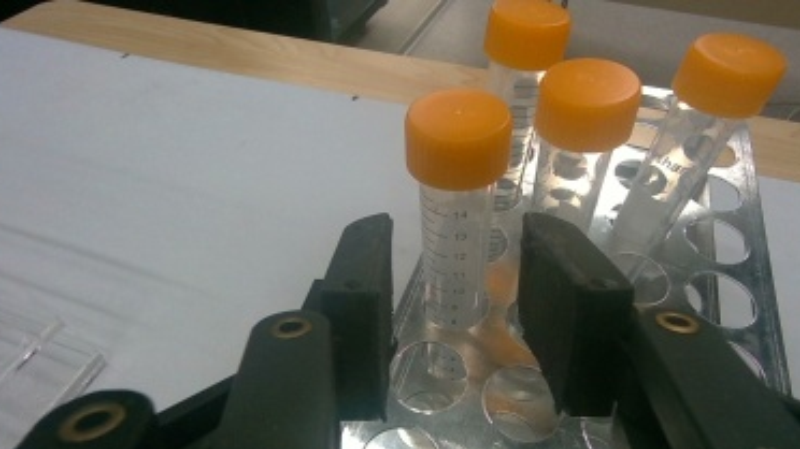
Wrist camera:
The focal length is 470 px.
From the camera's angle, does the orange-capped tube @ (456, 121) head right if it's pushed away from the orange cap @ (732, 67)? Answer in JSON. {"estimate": "no"}
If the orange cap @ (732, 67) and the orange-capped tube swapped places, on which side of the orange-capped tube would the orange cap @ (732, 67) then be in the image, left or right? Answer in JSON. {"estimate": "left"}
